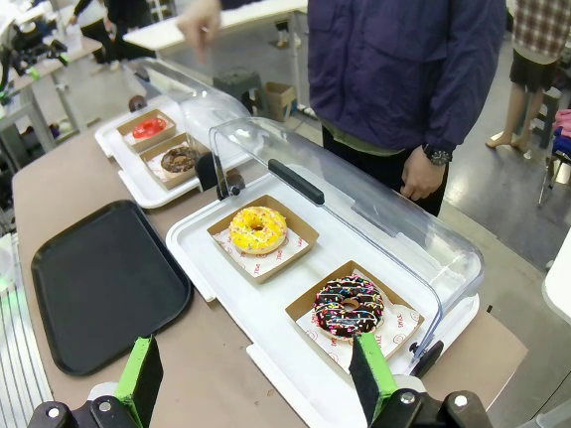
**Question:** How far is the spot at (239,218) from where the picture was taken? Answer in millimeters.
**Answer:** 586 mm

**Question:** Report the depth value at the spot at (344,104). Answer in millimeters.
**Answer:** 732 mm

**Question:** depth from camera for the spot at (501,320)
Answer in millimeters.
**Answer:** 1302 mm

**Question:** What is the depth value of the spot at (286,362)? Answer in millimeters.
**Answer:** 438 mm

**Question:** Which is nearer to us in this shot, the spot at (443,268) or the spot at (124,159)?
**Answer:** the spot at (443,268)

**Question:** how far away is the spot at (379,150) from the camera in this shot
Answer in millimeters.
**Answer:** 757 mm

